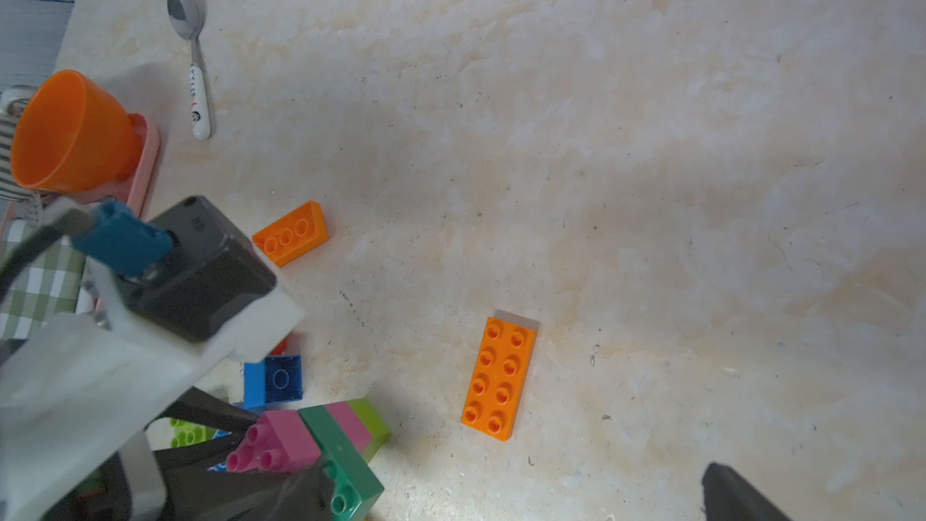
(1) Does the studs-up orange long brick at (495, 389) sit left of your fingertips? True or false?
Solution: true
(2) As pictured, are the gripper fingers to the left or the right of the green long brick at (378, 430)?
Solution: right
